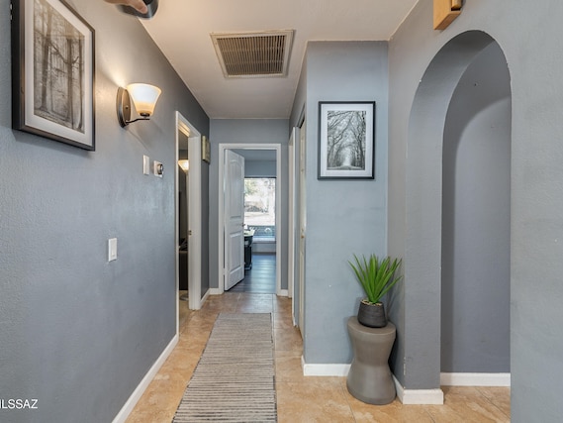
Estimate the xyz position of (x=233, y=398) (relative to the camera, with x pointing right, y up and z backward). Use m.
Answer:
(-0.32, -1.21, -1.83)

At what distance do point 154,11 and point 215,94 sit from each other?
1.47 meters

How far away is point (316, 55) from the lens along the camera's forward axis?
2.07 m

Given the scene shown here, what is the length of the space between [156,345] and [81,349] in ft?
3.10

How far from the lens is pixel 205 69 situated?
98.1 inches

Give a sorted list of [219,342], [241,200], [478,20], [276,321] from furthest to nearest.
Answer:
[241,200] > [276,321] > [219,342] > [478,20]

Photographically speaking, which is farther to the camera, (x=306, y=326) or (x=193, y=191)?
(x=193, y=191)

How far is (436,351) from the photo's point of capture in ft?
5.97

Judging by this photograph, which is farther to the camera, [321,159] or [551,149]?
[321,159]

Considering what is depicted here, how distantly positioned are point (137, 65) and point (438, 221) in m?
2.12

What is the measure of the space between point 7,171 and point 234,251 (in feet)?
11.5

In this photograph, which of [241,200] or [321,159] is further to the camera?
[241,200]

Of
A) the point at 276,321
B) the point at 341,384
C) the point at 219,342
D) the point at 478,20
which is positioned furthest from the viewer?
the point at 276,321

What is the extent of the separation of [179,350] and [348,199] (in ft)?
6.28

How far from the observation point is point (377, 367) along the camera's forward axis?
6.01 ft

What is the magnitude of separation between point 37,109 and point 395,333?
2.12 metres

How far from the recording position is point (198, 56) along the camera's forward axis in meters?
2.27

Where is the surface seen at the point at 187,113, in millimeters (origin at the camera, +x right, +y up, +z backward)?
(-962, 998, -2866)

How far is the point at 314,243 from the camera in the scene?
209 centimetres

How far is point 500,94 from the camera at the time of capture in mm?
1922

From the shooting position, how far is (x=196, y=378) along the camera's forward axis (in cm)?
204

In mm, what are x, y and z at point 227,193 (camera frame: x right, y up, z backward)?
(-779, 253, -4020)

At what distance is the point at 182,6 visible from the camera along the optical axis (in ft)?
5.49
